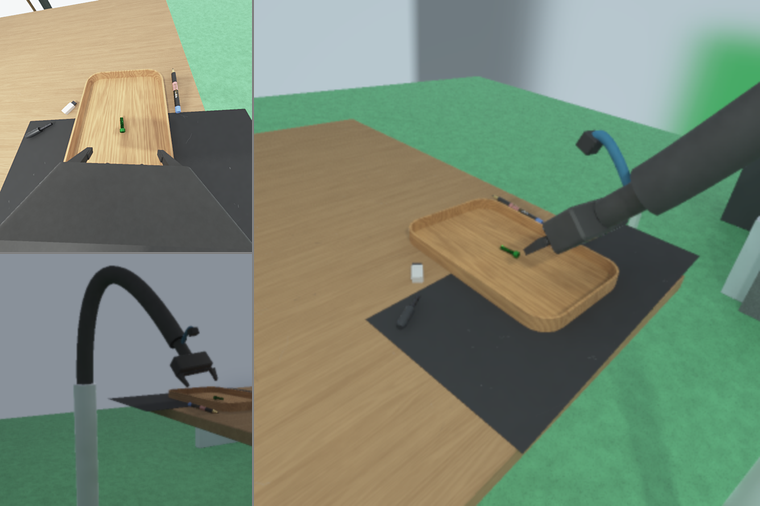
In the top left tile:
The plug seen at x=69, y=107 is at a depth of 24 centimeters.
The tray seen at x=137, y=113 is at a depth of 22 centimeters.
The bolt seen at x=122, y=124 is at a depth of 20 centimeters.
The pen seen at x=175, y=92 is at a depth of 22 centimeters.
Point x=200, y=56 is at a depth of 148 centimeters.
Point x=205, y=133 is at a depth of 19 centimeters.
